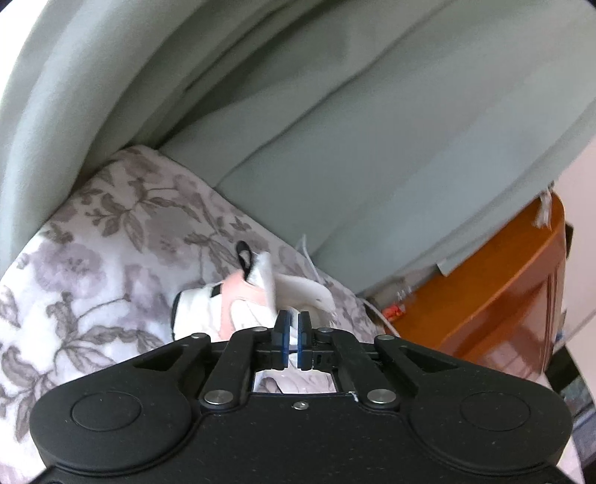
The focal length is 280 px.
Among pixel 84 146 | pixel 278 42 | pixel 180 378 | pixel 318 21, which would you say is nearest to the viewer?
pixel 180 378

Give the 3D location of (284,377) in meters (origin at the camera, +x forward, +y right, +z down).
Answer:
(0.259, -0.018, 0.131)

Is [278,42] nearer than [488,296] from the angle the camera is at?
Yes

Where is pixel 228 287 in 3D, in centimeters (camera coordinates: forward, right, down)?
(21.3, -5.8, 3.2)

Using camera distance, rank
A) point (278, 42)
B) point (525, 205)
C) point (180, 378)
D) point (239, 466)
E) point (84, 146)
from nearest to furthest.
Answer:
point (239, 466)
point (180, 378)
point (84, 146)
point (278, 42)
point (525, 205)

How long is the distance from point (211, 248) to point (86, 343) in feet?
0.696

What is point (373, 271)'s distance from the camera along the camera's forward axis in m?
0.564

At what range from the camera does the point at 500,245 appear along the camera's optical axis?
516 mm

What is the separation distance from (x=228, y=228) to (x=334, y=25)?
33.4cm

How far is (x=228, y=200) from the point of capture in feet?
1.455

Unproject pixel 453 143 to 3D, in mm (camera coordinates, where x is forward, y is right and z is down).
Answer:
(398, 258, -177)

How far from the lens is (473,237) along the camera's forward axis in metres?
0.521

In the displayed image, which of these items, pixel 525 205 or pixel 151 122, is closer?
pixel 151 122

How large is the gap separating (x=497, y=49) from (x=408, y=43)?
0.153m

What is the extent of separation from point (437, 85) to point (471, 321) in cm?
46.6

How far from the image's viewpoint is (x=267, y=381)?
27.1cm

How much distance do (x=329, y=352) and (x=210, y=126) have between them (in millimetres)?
372

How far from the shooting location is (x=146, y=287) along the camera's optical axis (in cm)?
23.2

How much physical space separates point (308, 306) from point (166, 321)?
137mm

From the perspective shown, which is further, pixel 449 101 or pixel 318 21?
pixel 449 101

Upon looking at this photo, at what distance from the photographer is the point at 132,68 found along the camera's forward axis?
148 mm

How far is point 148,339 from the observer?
201 millimetres

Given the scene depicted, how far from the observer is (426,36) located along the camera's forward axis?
28.7cm
